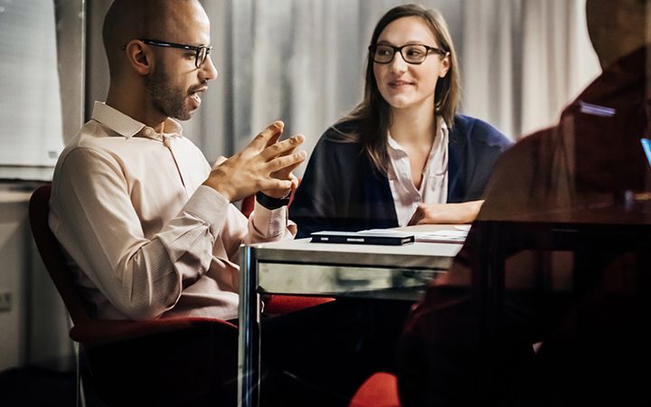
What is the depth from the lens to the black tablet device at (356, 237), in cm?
148.7
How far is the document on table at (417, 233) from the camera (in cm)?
163.9
